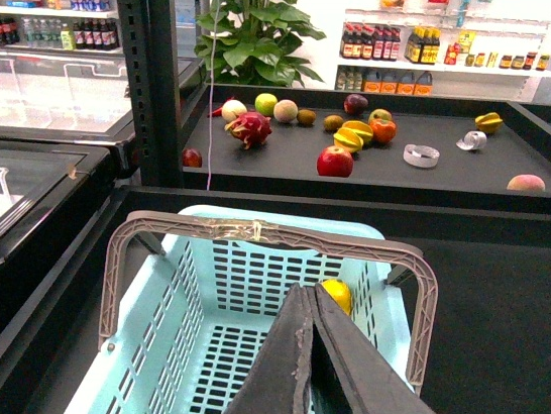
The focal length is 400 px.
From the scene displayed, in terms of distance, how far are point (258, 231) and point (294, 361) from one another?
264mm

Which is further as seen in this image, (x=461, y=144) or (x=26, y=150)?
(x=461, y=144)

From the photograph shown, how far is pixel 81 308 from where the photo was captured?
0.641 metres

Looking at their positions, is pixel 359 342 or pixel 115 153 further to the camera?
pixel 115 153

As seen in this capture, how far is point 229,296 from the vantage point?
63.0 centimetres

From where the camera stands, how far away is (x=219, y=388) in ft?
1.786

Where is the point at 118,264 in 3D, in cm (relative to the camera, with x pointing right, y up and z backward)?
(-14.2, -5.1, -35.5)

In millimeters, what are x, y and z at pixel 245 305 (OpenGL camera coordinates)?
(-46, -156, -634)

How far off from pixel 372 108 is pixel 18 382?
1476mm

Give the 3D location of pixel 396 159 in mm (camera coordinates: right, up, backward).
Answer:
(388, 157, -1269)

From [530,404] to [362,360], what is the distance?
0.668m

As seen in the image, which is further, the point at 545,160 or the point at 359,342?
the point at 545,160

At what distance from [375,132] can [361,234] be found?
0.856m

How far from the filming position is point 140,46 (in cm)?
73.0

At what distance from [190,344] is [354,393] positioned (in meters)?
0.547

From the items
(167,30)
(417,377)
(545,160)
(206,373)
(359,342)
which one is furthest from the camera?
(545,160)

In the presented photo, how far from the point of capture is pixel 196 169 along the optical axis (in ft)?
3.178

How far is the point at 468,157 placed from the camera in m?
1.307

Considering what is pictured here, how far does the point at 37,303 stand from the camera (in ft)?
1.840

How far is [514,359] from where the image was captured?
24.97 inches

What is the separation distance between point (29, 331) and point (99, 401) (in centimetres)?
26.7

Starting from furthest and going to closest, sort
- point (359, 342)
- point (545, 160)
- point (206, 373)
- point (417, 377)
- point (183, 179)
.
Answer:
point (545, 160)
point (183, 179)
point (206, 373)
point (417, 377)
point (359, 342)

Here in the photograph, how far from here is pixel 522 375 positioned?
61.1 centimetres
